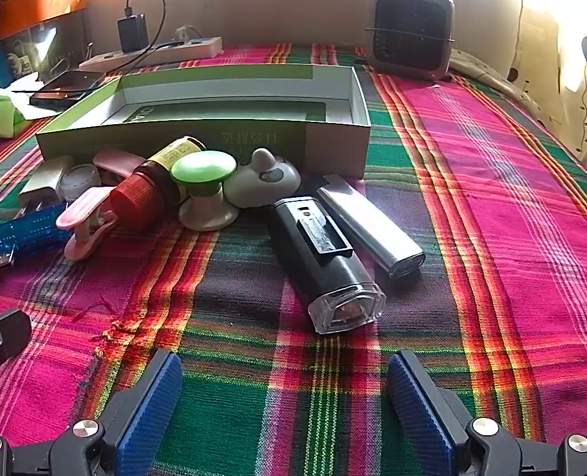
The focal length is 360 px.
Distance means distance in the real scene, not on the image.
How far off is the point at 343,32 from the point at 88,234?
617 millimetres

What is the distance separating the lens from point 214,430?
10.3cm

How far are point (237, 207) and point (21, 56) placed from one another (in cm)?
71.9

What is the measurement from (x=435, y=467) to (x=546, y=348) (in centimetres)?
9.8

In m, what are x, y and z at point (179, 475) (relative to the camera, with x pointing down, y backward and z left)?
(0.075, -0.089, 0.036)

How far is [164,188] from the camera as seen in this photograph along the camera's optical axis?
0.173 metres

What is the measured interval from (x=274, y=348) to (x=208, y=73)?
11.49 inches

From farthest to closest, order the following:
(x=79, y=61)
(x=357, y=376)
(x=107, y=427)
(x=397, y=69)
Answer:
(x=79, y=61)
(x=397, y=69)
(x=357, y=376)
(x=107, y=427)

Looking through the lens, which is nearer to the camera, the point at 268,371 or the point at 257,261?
the point at 268,371

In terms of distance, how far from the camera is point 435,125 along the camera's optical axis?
0.994 ft

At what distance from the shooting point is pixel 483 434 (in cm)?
6.5

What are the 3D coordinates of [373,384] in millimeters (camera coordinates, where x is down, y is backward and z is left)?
(52, -117, -29)

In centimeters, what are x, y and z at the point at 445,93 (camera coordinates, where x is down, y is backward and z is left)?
(-18.9, -40.0, -19.6)

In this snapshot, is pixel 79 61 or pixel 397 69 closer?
pixel 397 69

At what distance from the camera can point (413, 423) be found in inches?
3.40

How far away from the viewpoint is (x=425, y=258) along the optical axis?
0.548ft

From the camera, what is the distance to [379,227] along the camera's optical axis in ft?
0.547

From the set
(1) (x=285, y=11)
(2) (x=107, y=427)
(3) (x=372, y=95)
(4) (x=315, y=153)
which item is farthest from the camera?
(1) (x=285, y=11)

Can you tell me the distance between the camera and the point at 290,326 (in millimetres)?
136

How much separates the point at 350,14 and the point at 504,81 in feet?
1.000

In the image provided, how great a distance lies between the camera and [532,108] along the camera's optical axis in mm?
445

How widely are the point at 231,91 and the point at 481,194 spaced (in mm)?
248

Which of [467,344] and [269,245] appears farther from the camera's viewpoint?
[269,245]
